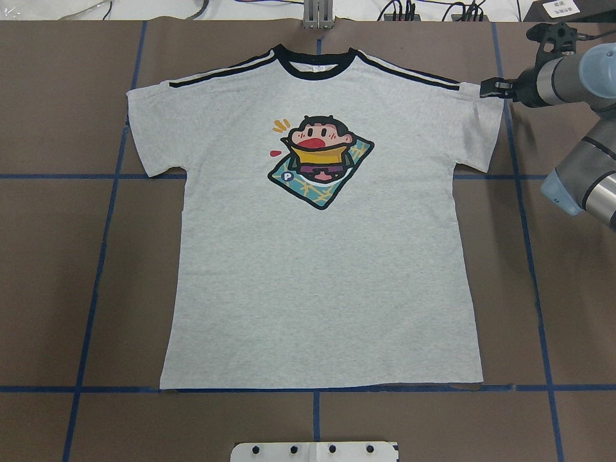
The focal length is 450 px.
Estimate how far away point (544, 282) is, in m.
0.826
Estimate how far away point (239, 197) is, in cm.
88.1
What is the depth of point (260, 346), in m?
0.780
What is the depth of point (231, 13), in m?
1.194
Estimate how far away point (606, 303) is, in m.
0.819
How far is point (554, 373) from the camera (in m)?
0.769
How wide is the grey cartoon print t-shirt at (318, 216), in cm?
53.0
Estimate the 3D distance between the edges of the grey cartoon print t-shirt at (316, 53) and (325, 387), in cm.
70.2
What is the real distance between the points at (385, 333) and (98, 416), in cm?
49.5
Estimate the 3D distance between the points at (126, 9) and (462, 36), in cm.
86.7
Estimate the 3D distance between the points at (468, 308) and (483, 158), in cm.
31.3
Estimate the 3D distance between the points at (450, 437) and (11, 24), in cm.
126.8
